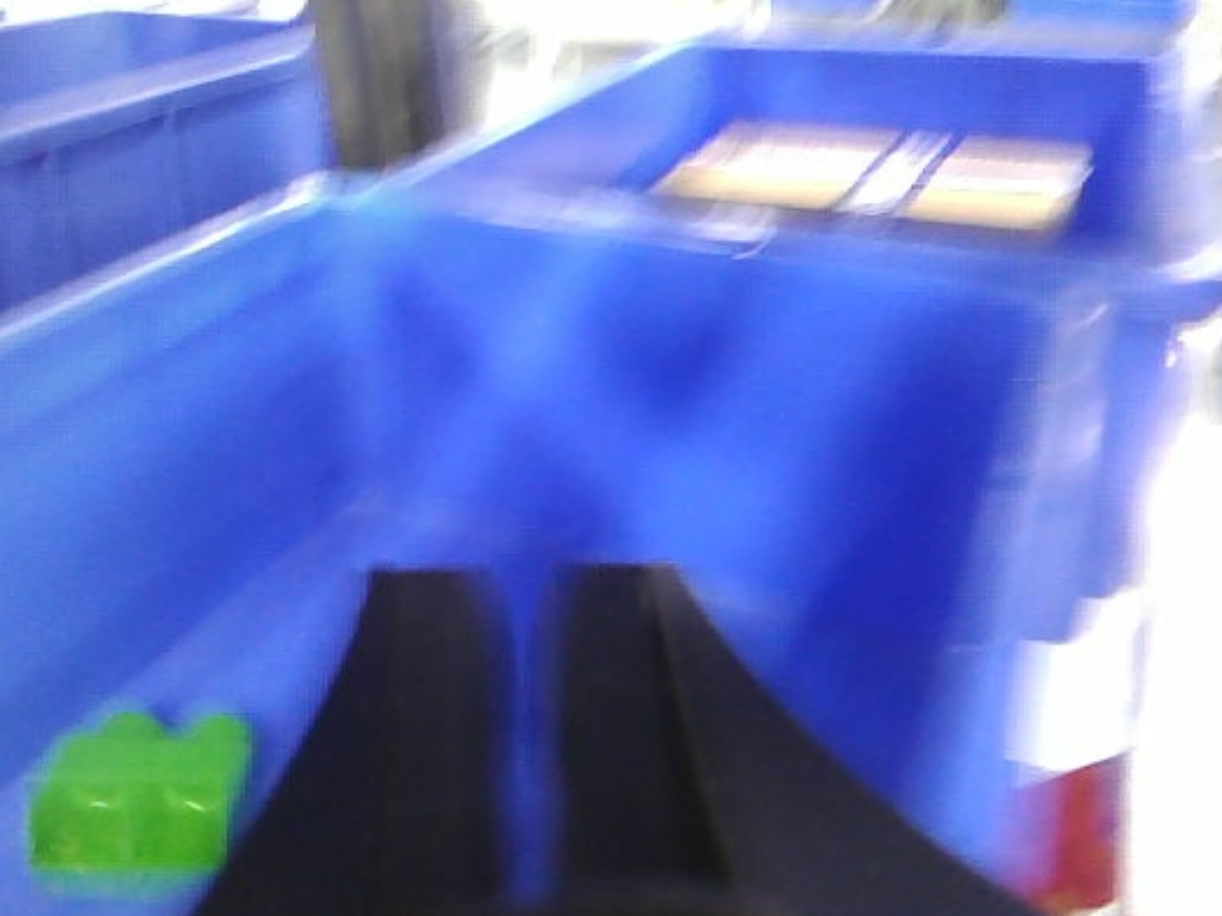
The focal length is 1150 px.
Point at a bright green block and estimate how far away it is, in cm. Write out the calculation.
Location: (132, 797)
Edge pixels: (33, 792), (239, 792)
Apparent size = 239 - 33 = 206 px
Physical size ≈ 6.5 cm
Distance from the camera = focal length * physical size / apparent size = 1150 * 6.5 / 206 = 36.3 cm
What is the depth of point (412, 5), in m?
0.77
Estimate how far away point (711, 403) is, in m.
0.48
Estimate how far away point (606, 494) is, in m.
0.52
